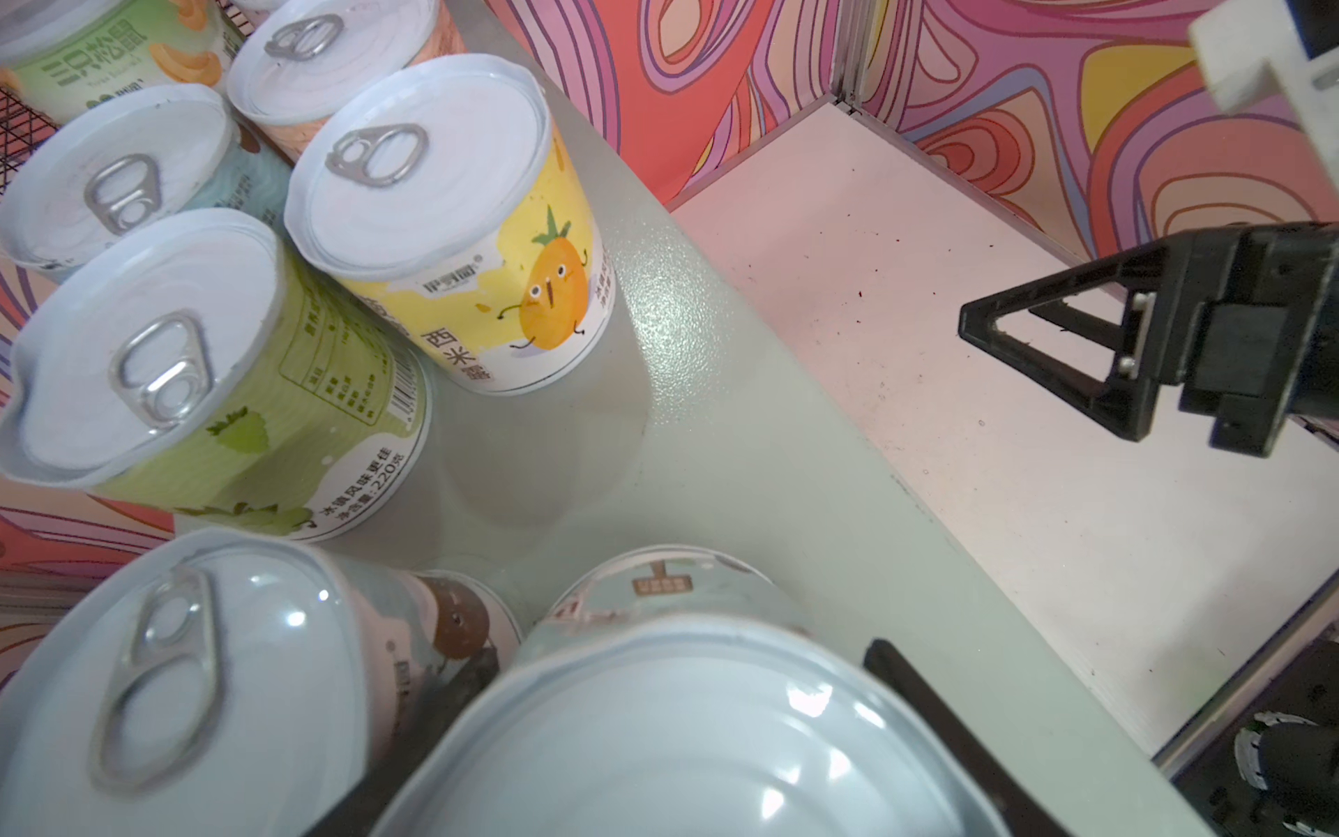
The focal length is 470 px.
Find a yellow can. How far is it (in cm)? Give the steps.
Position in the image: (439, 210)
Edge pixels: (389, 320), (552, 122)
Apparent size = √((552 - 389)² + (320 - 122)²) = 256 px
Actual size ≈ 6.5 cm
Depth = focal length · actual size / apparent size = 470 · 6.5 / 256 = 11.9 cm
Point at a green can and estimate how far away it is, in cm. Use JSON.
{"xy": [248, 416], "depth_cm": 11.2}
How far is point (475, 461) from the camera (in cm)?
15.9
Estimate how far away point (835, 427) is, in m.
0.142
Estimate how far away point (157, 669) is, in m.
0.082
